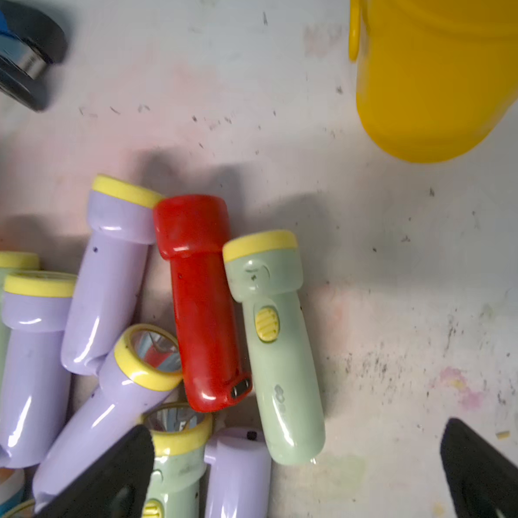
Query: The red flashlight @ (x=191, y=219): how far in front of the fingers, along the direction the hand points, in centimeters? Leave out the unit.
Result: 10.7
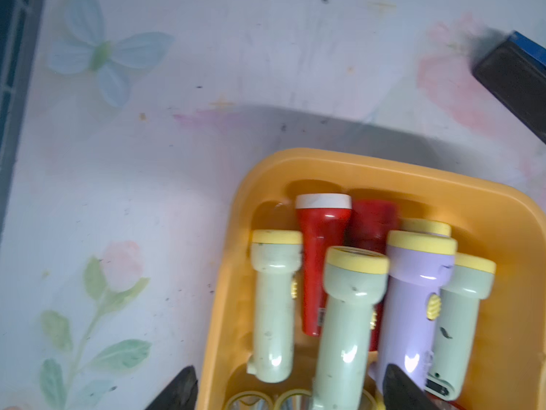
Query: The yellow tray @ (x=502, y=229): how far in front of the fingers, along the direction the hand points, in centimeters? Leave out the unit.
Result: 12.6
